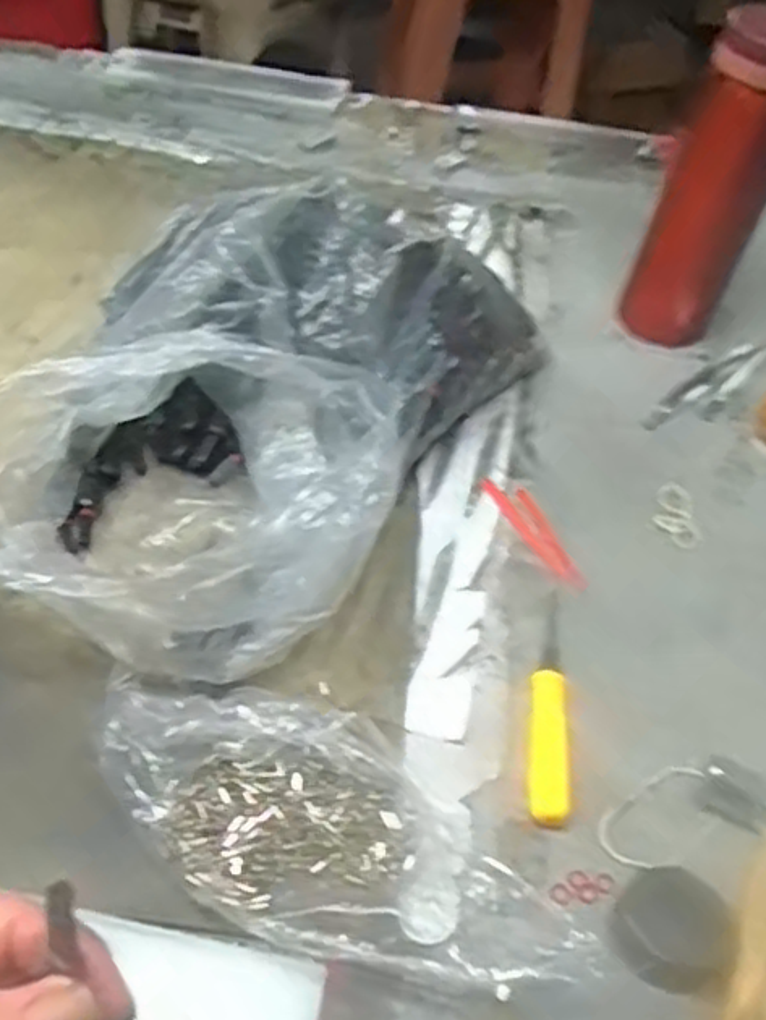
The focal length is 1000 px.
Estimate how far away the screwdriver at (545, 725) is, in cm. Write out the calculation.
Opposite edges: (552, 597), (552, 827)
Actual size parallel to the image plane ≈ 10.2 cm
Size in pixels = 827 - 597 = 230 px
Depth = focal length * actual size / size in pixels = 1000 * 10.2 / 230 = 44.3 cm
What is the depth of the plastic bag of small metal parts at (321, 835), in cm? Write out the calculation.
Opposite edges: (109, 686), (601, 972)
Actual size parallel to the image plane ≈ 21.6 cm
Size in pixels = sqrt((601 - 109)^2 + (972 - 686)^2) = 569 px
Depth = focal length * actual size / size in pixels = 1000 * 21.6 / 569 = 38.0 cm
